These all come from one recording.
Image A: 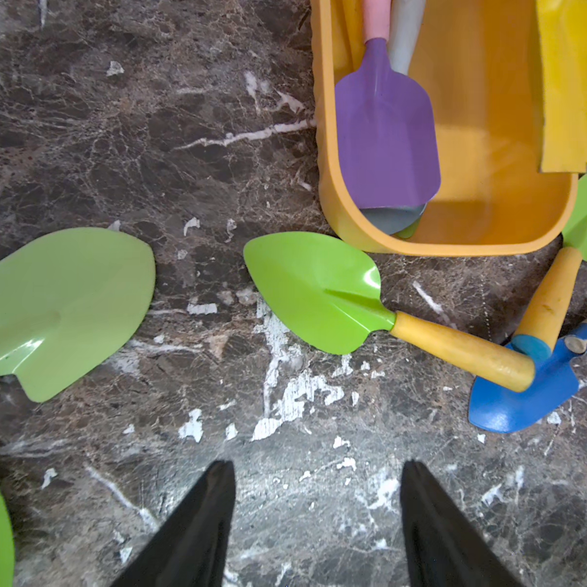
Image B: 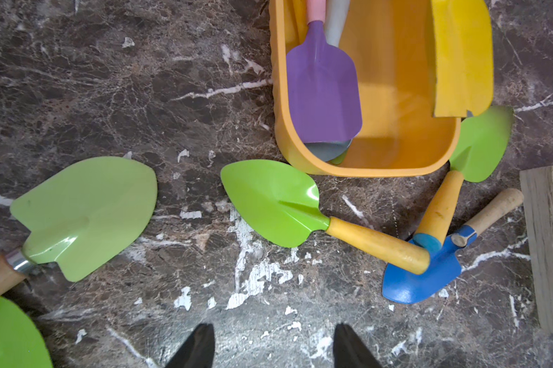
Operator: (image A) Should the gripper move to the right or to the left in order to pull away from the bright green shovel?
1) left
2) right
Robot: 2
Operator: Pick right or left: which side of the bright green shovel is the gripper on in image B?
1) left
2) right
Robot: 2
